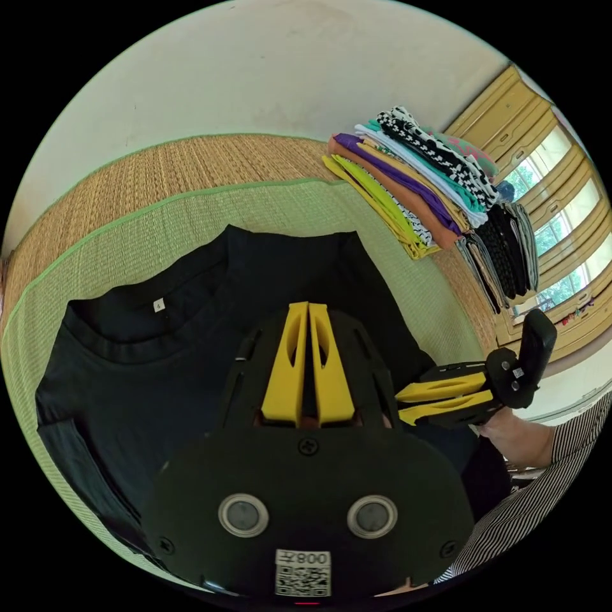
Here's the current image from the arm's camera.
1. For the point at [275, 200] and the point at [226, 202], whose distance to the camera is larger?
The point at [275, 200].
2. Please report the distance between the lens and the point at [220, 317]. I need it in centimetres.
About 19.5cm.
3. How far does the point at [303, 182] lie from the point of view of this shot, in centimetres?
About 35.5cm.
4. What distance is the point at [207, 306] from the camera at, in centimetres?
About 19.2cm.
